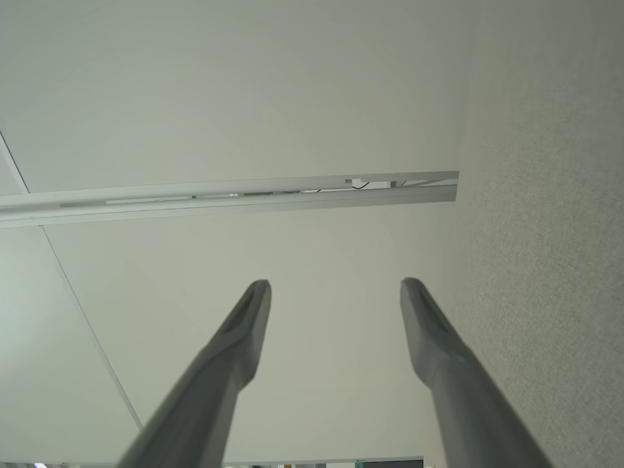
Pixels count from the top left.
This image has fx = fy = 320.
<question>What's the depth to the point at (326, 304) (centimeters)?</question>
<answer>about 75.2cm</answer>
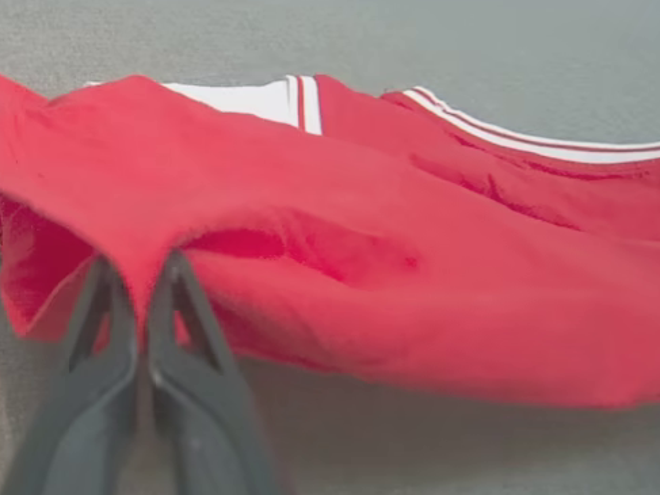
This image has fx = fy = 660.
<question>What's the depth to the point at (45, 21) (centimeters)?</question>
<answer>about 34.7cm</answer>
